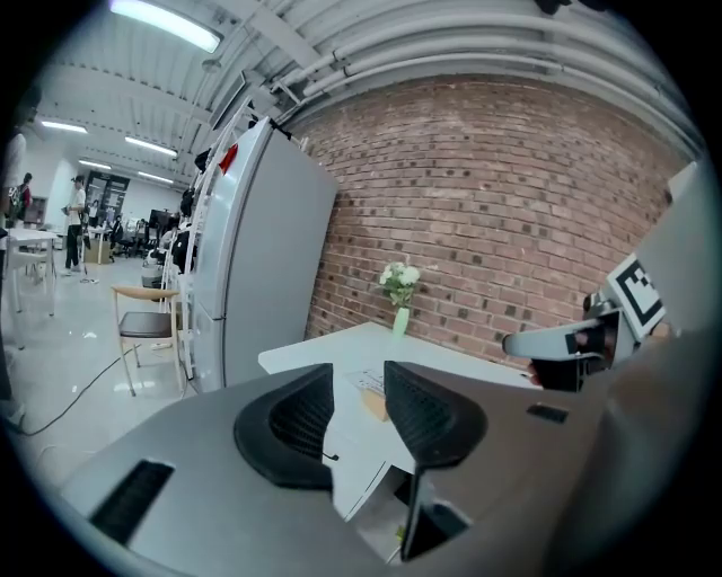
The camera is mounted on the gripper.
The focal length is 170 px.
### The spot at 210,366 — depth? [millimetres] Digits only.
589

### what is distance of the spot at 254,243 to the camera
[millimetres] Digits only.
625

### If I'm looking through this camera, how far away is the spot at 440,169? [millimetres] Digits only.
710

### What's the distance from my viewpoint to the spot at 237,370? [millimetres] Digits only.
649

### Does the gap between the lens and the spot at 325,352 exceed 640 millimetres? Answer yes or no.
no

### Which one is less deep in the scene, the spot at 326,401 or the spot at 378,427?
spot at 326,401

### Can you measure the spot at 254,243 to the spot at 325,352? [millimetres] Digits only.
519

